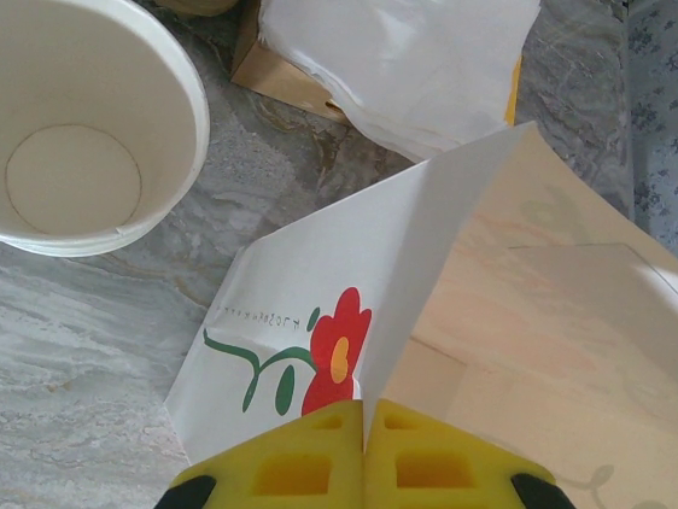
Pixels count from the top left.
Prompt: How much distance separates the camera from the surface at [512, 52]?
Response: 38.5 cm

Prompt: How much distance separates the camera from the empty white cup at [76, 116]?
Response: 24.0 cm

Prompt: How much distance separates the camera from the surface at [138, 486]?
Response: 28.9 cm

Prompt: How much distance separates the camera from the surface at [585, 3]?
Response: 55.3 cm

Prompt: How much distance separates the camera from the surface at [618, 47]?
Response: 57.3 cm

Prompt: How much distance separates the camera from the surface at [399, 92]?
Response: 34.3 cm

